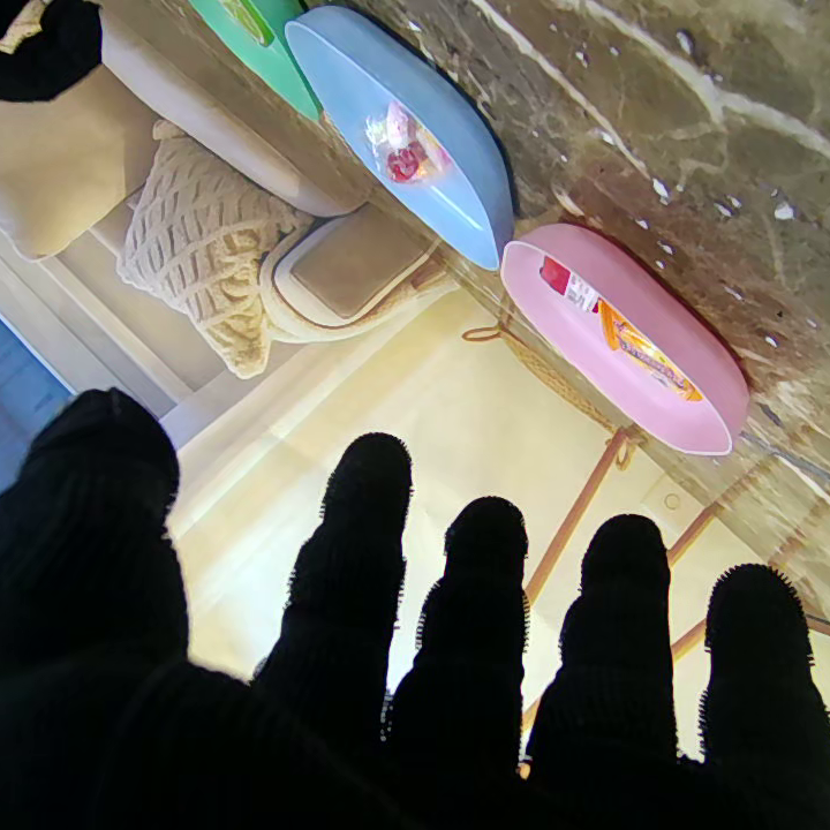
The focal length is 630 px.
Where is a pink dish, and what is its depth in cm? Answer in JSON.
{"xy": [694, 424], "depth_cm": 30.4}
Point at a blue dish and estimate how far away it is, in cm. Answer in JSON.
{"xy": [361, 70], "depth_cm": 24.9}
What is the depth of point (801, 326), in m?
0.19
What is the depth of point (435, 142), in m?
0.26
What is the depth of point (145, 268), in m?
0.60
